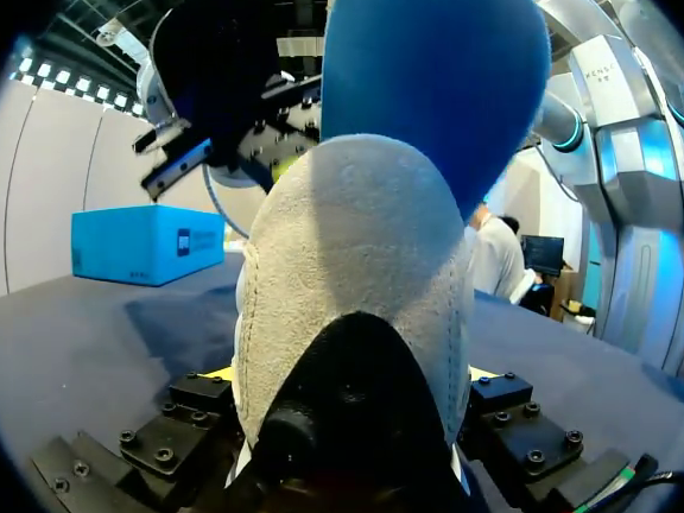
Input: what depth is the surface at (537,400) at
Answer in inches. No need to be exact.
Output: 4 inches
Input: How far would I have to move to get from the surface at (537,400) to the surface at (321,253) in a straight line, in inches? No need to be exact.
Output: 7 inches
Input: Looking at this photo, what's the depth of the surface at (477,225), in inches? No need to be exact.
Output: 40 inches
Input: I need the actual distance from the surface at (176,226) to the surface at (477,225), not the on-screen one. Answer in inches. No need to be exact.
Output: 44 inches
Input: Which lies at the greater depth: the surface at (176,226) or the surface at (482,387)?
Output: the surface at (176,226)
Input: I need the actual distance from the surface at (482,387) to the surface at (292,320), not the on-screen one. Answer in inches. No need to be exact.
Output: 3 inches
